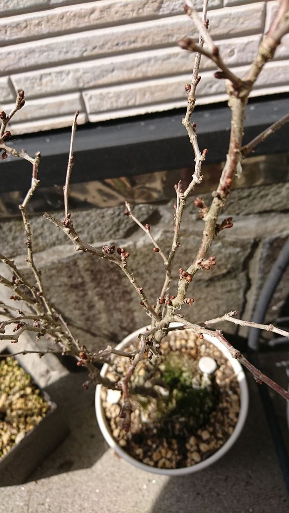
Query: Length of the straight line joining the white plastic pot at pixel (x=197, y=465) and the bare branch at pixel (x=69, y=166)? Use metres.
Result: 0.351
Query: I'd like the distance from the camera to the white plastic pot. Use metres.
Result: 0.575
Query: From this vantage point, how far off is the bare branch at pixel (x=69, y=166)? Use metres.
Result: 0.398
